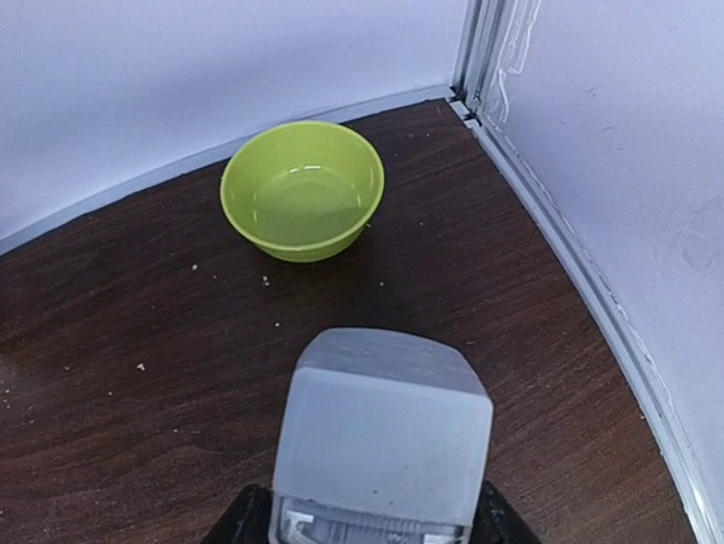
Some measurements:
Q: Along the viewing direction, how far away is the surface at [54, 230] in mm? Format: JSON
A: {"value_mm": 331}
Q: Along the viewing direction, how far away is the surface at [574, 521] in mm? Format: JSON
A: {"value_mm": 230}
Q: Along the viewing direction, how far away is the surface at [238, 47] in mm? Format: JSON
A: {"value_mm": 309}
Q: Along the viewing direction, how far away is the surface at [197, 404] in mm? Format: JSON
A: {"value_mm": 267}
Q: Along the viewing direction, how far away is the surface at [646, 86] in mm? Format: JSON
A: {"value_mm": 244}
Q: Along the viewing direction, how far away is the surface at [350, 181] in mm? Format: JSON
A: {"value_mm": 323}
